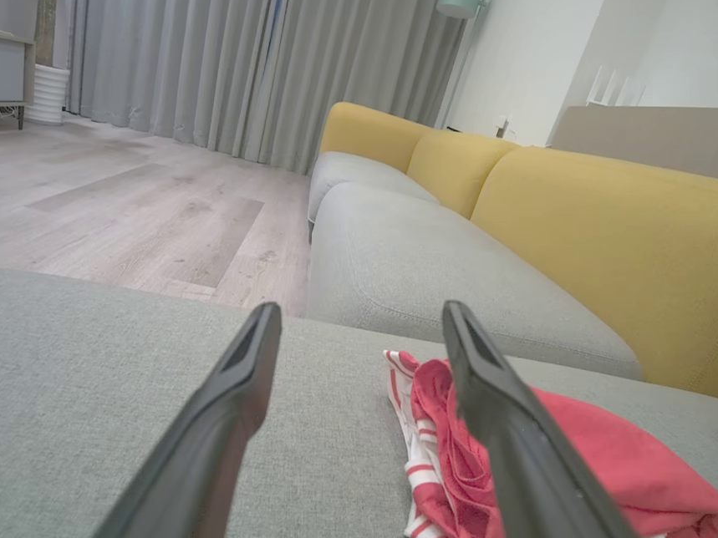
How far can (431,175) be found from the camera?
2.252 meters

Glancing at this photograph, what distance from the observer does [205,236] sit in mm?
1579

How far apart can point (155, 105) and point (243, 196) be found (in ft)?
5.556

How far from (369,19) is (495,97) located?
1439mm

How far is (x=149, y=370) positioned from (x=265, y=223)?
1.740 metres

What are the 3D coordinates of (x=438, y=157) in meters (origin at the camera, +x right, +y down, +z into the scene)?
(0.427, -0.603, 2.227)

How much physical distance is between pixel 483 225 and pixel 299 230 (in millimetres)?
895

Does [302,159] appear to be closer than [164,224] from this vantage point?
No

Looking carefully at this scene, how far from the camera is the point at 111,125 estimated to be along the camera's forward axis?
3.304 meters

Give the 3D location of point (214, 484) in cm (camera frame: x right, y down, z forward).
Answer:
(-2.2, 3.3, 6.1)

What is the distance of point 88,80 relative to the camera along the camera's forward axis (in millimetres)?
3186

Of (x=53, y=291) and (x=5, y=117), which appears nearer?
(x=53, y=291)

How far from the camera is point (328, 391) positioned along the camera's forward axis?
30.2 centimetres

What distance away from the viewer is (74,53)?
122.43 inches

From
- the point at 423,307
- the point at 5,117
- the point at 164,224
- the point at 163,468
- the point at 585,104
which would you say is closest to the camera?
the point at 163,468

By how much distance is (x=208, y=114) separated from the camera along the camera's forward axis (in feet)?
11.163

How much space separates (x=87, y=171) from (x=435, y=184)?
1.711 meters

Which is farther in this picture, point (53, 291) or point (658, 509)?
point (53, 291)

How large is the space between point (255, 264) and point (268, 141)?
2356 mm

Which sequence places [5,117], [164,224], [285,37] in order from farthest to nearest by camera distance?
[285,37]
[5,117]
[164,224]

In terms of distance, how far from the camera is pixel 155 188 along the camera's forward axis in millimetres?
1977

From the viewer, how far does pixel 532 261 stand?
3.893 ft

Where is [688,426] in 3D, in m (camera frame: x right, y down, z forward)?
(0.345, 0.165, 0.411)
